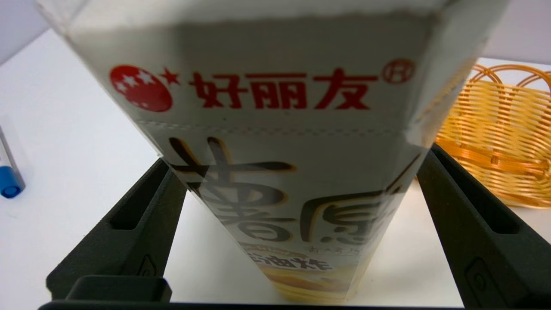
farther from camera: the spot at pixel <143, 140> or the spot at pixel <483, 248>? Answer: The spot at pixel <143, 140>
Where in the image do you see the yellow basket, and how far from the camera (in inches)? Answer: <499, 128>, 8.7 inches
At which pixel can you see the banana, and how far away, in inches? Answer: Not found
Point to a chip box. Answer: <275, 163>
